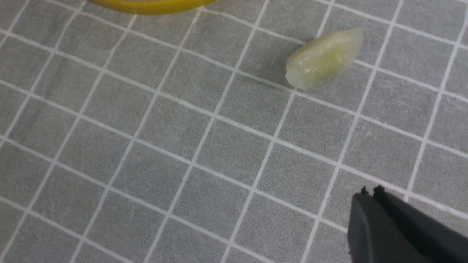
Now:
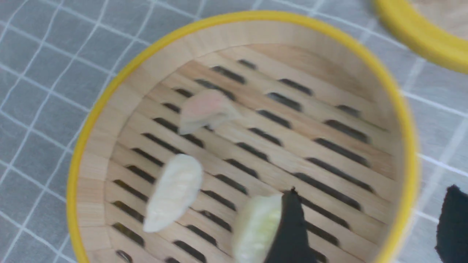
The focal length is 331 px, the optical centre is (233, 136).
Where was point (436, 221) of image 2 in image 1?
on the gripper
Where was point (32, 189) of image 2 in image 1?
out of view
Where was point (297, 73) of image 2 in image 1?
out of view
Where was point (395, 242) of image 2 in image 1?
out of view
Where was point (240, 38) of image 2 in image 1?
out of view
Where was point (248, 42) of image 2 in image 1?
out of view
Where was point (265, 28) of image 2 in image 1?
out of view
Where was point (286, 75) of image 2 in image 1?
out of view
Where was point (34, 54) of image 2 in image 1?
out of view
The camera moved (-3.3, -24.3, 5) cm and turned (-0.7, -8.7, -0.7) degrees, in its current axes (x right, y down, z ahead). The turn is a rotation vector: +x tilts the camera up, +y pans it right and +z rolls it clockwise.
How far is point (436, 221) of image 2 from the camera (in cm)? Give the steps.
In image 1: it moves with the camera, so can't triangulate
Depth by eye ≈ 11.0 cm
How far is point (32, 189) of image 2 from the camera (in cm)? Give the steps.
In image 1: out of view, so can't triangulate
Depth by eye ≈ 27.0 cm
